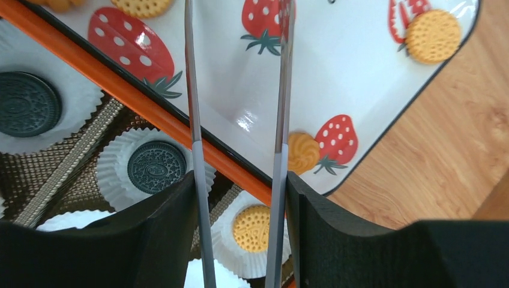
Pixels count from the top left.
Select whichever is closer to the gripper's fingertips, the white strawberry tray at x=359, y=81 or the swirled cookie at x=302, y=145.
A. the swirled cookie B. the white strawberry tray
A.
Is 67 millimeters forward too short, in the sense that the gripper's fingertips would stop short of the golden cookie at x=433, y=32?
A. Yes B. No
A.
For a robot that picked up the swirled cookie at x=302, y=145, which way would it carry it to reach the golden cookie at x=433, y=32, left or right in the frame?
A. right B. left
A.
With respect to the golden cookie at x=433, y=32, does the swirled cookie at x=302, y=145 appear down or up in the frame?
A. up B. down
B.
